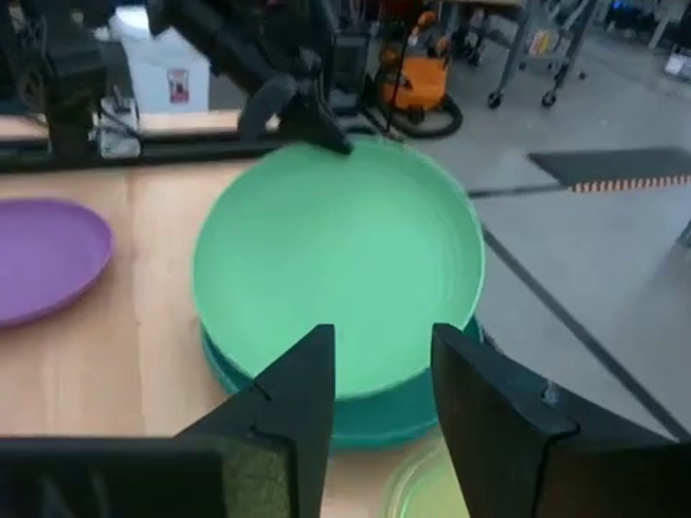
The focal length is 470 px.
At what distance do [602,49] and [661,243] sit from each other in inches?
161.73

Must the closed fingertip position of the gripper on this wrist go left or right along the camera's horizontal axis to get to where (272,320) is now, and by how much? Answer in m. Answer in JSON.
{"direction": "left", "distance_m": 0.069}

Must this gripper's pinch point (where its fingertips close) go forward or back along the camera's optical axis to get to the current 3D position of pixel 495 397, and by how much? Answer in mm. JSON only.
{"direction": "back", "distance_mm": 38}

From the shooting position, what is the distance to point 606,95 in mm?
4239

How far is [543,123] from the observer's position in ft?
11.458

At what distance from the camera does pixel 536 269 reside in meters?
2.056

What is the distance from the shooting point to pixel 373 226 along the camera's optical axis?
438 mm

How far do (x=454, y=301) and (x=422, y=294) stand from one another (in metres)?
0.029

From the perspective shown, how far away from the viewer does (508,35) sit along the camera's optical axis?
3.818m

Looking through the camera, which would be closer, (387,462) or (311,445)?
(311,445)

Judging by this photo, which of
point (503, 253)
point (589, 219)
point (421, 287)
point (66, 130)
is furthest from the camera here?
point (589, 219)

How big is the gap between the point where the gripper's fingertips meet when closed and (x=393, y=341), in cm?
26.7

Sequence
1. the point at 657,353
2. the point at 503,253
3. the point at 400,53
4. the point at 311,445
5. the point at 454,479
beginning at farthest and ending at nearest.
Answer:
the point at 400,53 → the point at 503,253 → the point at 657,353 → the point at 454,479 → the point at 311,445

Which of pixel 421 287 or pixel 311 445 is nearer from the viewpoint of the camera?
pixel 311 445

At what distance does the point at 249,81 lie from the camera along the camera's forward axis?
1.353ft

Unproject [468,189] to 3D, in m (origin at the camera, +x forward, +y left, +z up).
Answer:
(2.557, -0.672, 0.381)

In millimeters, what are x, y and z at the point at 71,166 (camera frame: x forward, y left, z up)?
(611, 367, 124)

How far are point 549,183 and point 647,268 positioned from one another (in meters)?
0.757

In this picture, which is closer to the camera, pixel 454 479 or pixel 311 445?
pixel 311 445

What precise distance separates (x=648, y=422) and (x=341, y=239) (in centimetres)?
153.9

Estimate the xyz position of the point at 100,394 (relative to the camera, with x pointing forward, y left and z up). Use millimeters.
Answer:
(369, 198, -110)

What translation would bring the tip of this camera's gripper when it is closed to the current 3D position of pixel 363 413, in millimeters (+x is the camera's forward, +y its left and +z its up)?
(252, -6, -101)

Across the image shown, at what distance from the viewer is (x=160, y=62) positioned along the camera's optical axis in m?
2.177

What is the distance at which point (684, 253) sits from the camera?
2.333m

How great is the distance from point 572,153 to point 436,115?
0.936 meters

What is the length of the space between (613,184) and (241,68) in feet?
9.794

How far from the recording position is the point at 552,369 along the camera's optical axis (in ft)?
5.294
